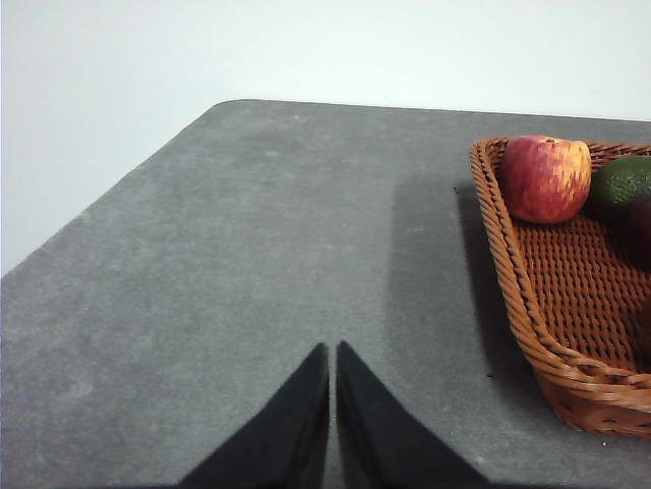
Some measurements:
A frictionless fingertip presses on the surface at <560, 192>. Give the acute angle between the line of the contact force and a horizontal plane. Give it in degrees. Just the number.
10

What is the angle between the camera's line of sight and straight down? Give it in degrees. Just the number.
57

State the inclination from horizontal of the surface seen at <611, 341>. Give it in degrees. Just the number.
1

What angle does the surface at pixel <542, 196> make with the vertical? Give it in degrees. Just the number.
5

